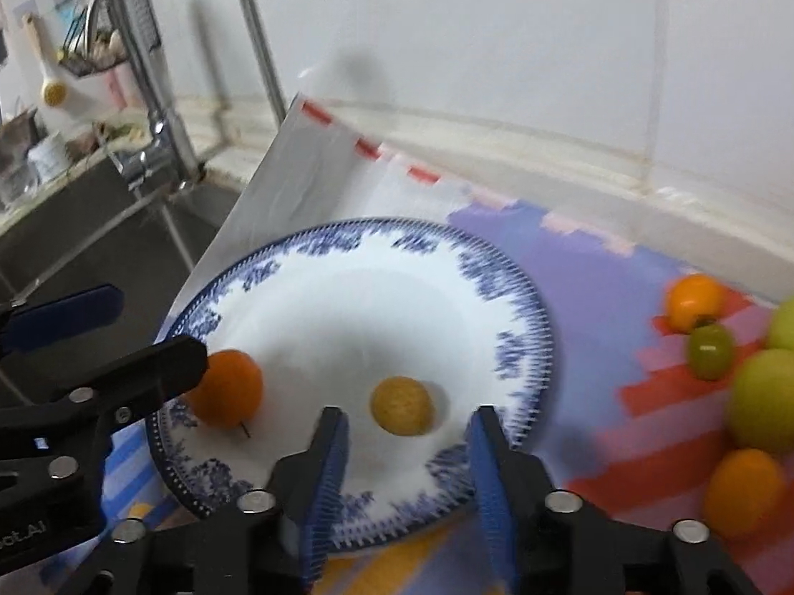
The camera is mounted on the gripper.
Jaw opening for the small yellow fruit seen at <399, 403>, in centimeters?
roughly 2.7 centimeters
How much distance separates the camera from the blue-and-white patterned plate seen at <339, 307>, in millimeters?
It's about 260 millimeters away.
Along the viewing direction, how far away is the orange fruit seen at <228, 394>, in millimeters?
Around 187 millimeters.
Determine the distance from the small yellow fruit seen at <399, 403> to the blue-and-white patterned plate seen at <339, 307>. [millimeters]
I get 94 millimeters.
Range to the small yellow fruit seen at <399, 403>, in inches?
It's roughly 7.2 inches from the lens.
